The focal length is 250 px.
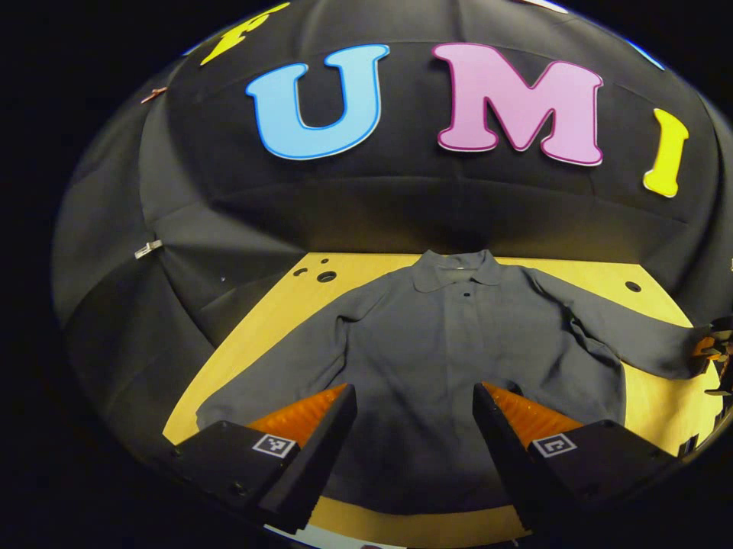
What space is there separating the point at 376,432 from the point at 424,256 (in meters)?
0.477

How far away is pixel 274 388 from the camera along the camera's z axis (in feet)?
1.104

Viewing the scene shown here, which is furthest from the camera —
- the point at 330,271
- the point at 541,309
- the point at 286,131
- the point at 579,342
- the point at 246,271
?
the point at 246,271

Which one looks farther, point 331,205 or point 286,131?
point 331,205

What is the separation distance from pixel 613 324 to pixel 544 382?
250 millimetres

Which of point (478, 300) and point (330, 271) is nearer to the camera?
point (478, 300)

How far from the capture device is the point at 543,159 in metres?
0.338

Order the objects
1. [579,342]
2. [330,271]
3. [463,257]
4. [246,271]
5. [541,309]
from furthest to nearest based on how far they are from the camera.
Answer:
[246,271]
[330,271]
[463,257]
[541,309]
[579,342]

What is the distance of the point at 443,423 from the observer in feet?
0.801

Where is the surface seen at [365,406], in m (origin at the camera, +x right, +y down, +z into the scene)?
(-0.010, 0.206, 0.295)

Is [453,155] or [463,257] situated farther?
[463,257]

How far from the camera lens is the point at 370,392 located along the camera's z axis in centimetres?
31.5

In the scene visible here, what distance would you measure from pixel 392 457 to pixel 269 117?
2.451 ft

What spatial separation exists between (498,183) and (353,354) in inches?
18.42

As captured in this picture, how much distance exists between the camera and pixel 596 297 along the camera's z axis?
36.1 cm

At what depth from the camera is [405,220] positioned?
0.566m

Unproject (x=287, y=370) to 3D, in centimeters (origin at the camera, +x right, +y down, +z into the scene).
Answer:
(-13.9, 17.9, 36.7)

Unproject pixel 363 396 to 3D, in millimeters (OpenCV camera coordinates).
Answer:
(-12, 196, 309)

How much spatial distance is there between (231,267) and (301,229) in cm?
29.9

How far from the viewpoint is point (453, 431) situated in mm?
230

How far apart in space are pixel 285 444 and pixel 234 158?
2.368ft

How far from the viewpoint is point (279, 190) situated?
1.930ft

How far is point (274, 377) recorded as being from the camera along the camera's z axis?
357mm
